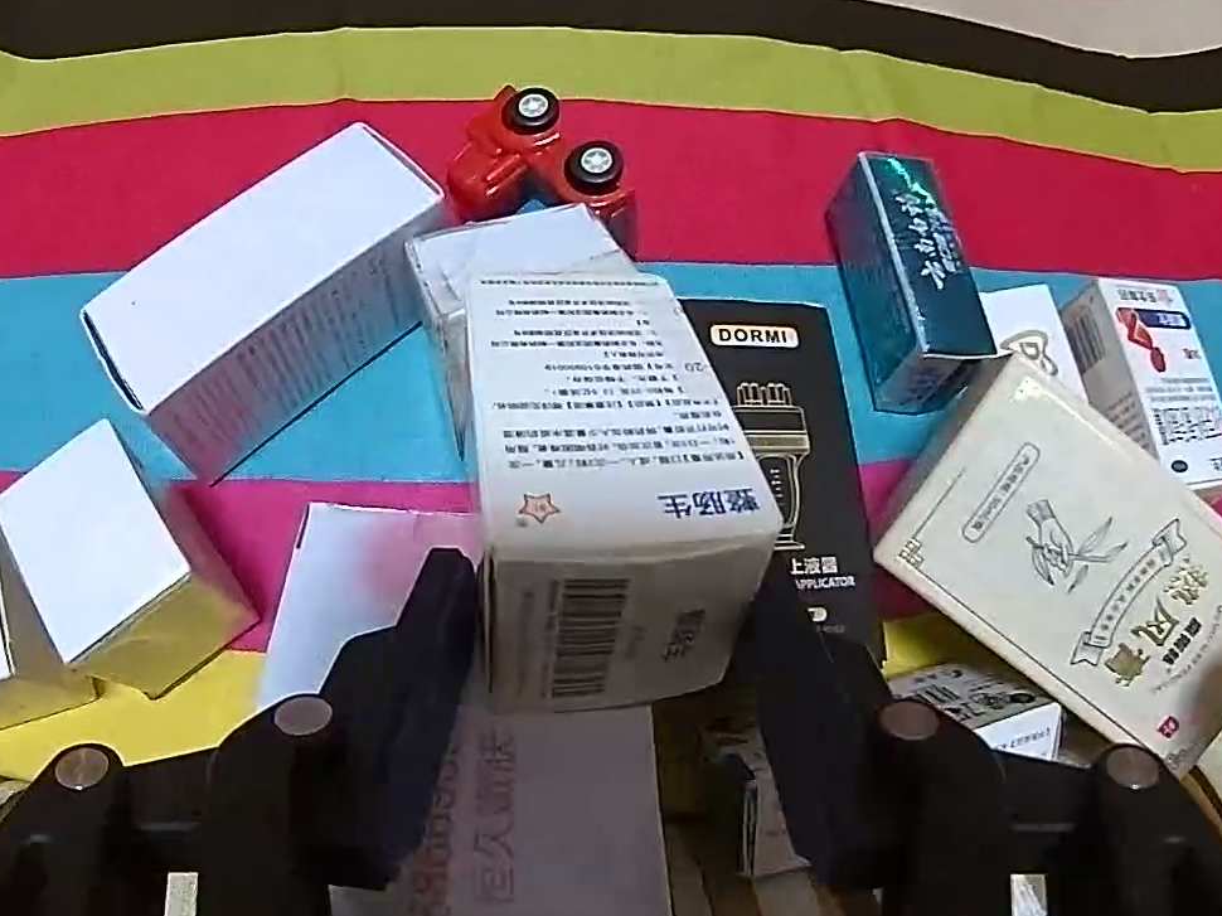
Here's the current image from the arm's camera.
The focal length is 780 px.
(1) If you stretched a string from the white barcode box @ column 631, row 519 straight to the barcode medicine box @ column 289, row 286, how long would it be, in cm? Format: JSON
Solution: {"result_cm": 9.7}
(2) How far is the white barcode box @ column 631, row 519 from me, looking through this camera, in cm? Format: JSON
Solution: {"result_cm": 9.7}
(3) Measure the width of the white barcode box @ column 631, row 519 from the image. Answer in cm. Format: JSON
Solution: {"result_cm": 3.9}
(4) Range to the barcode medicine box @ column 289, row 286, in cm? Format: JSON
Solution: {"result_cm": 15.4}
